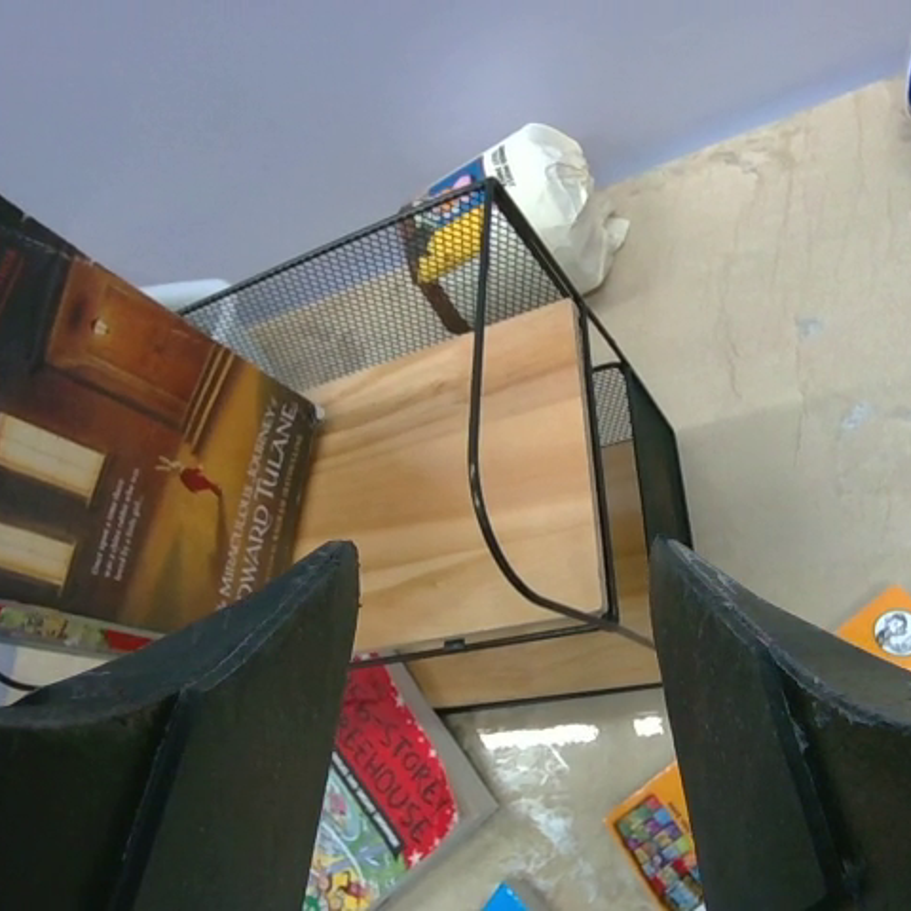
Which side edge, right or left, would the orange book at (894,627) leave the frame through if it took the shortest horizontal path out? Answer: right
If the gripper swept sideways toward the orange book, which of its sides, left or right, would the gripper reach first, as seen from the camera? Answer: left
